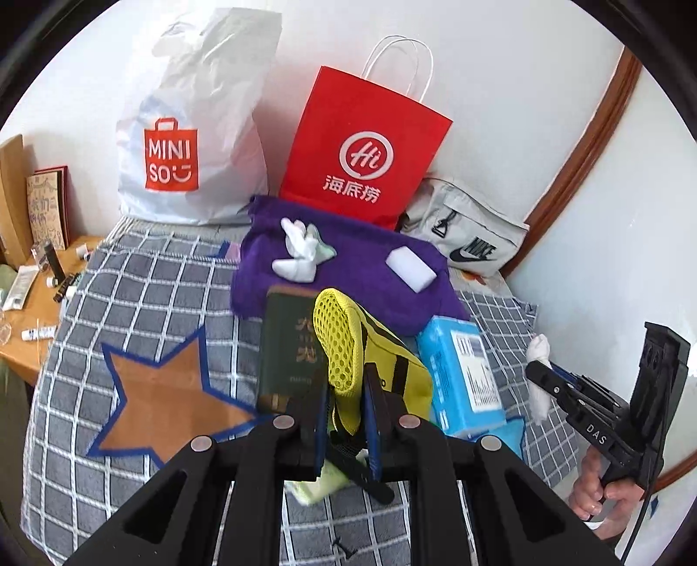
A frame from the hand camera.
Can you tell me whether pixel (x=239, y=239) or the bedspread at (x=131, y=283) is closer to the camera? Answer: The bedspread at (x=131, y=283) is the nearer one.
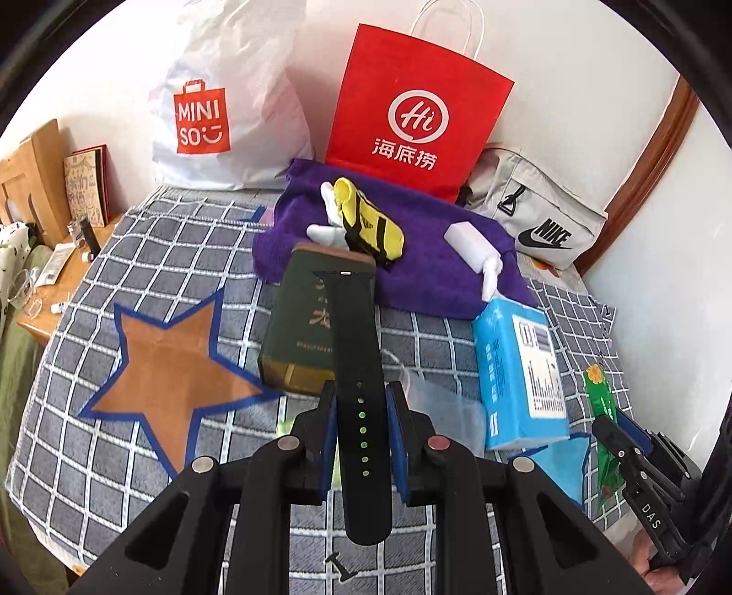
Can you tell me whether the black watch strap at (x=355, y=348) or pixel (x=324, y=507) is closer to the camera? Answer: The black watch strap at (x=355, y=348) is the nearer one.
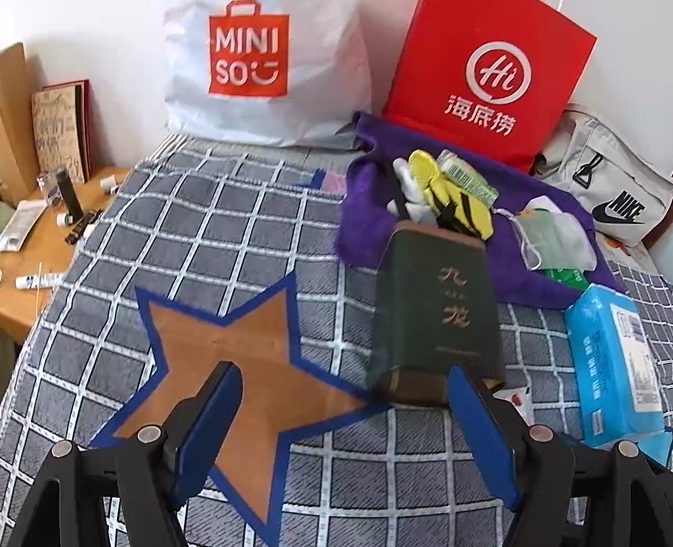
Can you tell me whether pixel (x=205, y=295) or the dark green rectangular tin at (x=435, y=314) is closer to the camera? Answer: The dark green rectangular tin at (x=435, y=314) is the nearer one.
